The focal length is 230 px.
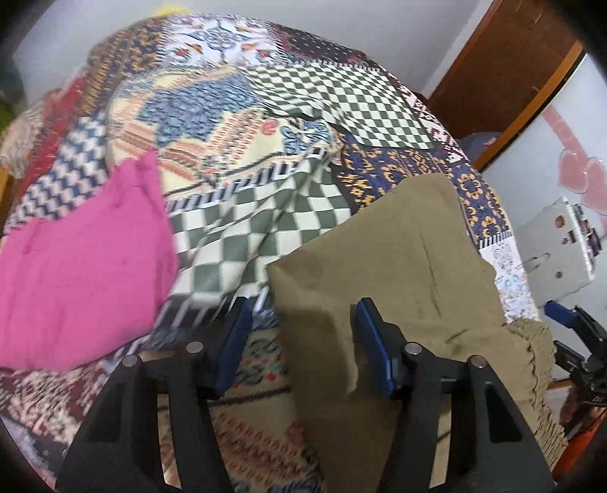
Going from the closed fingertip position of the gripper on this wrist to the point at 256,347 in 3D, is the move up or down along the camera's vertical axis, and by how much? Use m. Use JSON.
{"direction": "down", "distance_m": 0.019}

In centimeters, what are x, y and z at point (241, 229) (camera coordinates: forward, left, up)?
(11.8, 3.3, 0.8)

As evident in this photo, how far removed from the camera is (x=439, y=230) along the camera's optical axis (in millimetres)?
153

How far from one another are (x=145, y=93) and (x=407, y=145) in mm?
345

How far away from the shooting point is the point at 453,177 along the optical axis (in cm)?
27.1

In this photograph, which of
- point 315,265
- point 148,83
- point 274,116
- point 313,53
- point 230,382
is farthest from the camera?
point 313,53

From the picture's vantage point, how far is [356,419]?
86 mm

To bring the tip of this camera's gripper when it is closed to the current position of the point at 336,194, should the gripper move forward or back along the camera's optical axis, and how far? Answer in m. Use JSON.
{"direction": "forward", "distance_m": 0.046}

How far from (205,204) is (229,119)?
7.9cm

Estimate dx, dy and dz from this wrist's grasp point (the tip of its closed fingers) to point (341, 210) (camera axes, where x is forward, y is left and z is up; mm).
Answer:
(38, -27, 60)

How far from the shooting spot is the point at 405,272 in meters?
0.14

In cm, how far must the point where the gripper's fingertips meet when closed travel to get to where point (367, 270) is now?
4.2

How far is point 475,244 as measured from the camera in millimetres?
233

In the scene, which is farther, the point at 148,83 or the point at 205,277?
the point at 148,83

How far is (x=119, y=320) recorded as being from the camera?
0.312ft

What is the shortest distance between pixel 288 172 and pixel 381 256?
0.09 meters

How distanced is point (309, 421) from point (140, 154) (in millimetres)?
241

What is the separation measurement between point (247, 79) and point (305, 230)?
21.8cm

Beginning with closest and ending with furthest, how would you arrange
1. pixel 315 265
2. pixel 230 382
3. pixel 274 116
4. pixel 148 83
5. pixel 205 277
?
pixel 230 382 → pixel 205 277 → pixel 315 265 → pixel 274 116 → pixel 148 83

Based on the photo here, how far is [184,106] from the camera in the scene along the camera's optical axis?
17.4cm

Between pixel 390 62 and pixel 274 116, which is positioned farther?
pixel 390 62

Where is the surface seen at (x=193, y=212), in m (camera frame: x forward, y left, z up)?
(0.158, 0.082, 0.024)

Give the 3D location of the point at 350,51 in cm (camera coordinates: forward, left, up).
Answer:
(33.9, -9.2, 38.7)

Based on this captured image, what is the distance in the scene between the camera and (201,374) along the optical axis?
6.4 centimetres

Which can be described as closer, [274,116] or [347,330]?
[347,330]

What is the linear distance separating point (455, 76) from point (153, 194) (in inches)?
91.44

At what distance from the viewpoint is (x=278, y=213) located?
13.4 centimetres
